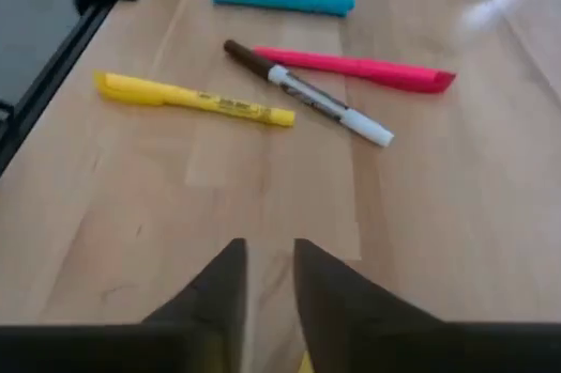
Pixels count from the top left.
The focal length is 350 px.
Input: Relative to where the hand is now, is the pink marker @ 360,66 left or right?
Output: To reach the pink marker @ 360,66, the hand has to go right.
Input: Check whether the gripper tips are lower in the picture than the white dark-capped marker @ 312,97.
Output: Yes.
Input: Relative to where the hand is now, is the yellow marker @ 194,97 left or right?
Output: To reach the yellow marker @ 194,97, the hand has to go left.
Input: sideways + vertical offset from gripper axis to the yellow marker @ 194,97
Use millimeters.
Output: Aligning the claw with the yellow marker @ 194,97 in the gripper frame takes 38 millimeters left and 36 millimeters up.
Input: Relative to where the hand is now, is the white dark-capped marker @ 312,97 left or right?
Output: To reach the white dark-capped marker @ 312,97, the hand has to go right.
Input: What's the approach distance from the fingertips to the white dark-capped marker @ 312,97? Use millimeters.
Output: Moving straight along its axis, the tool tip reaches the level of the white dark-capped marker @ 312,97 after 127 millimeters.
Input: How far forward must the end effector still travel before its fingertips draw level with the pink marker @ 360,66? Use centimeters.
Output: Counting only the direction the gripper points, the pink marker @ 360,66 is ahead of the jaw tips by 15 centimeters.
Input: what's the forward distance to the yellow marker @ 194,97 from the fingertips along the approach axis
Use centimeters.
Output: The approach-axis offset between the TCP and the yellow marker @ 194,97 is 13 centimeters.
